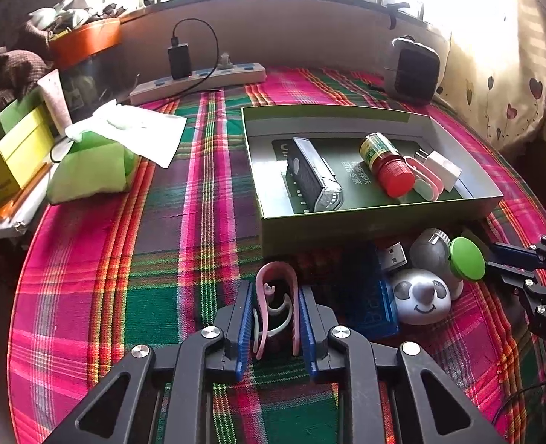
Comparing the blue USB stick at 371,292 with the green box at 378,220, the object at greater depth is the green box.
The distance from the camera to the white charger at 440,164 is 0.185 metres.
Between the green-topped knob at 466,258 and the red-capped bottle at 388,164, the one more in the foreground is the green-topped knob.
